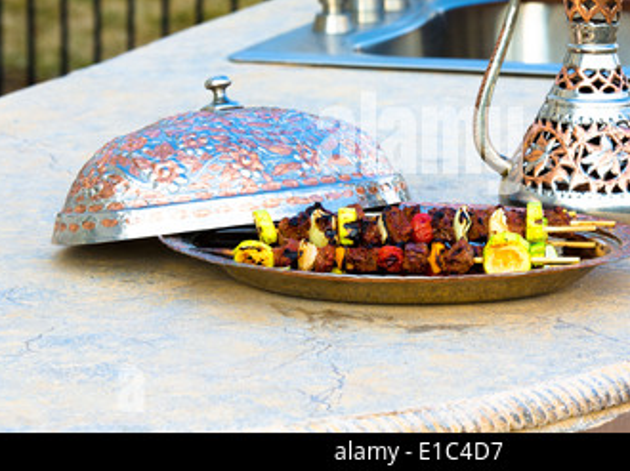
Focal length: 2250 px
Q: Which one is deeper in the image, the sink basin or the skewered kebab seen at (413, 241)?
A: sink basin
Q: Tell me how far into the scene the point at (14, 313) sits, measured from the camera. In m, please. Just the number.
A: 1.48
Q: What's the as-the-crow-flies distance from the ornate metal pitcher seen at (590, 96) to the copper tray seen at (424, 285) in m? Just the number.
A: 0.23
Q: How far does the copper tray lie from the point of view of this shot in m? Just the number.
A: 1.47
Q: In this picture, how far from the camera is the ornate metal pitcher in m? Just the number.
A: 1.61
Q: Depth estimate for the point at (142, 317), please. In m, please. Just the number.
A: 1.48
